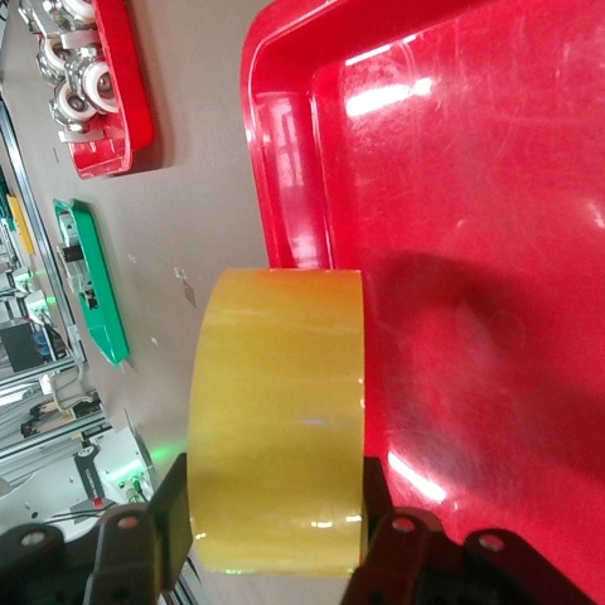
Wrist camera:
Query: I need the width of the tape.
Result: 4.6 cm.
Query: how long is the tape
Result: 8.8 cm.
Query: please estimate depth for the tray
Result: 17.7 cm.
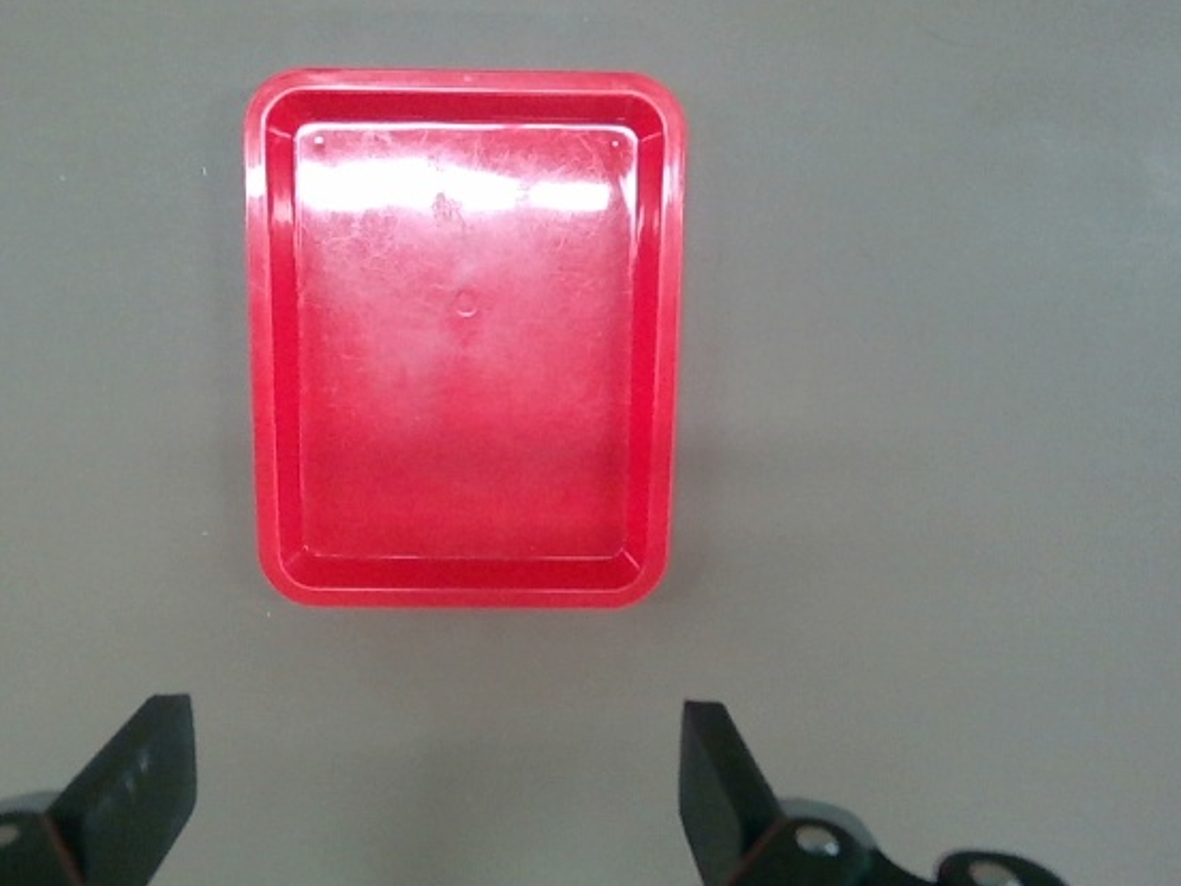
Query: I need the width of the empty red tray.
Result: 26.5 cm.
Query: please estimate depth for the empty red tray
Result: 51.0 cm.
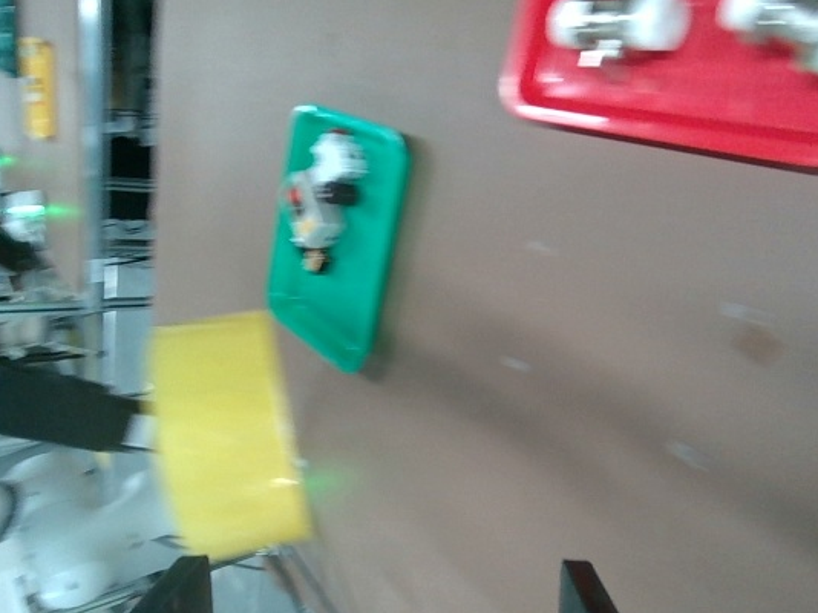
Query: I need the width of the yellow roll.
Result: 5.8 cm.
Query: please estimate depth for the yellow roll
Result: 25.7 cm.
